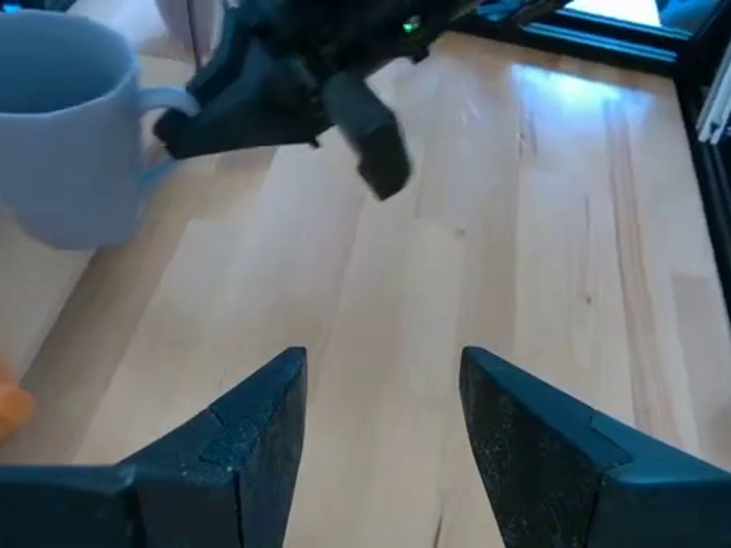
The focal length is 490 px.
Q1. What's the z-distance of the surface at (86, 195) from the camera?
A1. That's 24.3 centimetres.

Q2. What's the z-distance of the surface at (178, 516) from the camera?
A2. That's 4.1 centimetres.

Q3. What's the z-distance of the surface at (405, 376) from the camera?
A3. That's 37.7 centimetres.

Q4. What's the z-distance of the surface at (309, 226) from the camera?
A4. That's 43.8 centimetres.

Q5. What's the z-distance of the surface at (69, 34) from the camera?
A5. That's 24.9 centimetres.

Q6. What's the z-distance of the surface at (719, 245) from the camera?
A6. That's 49.1 centimetres.

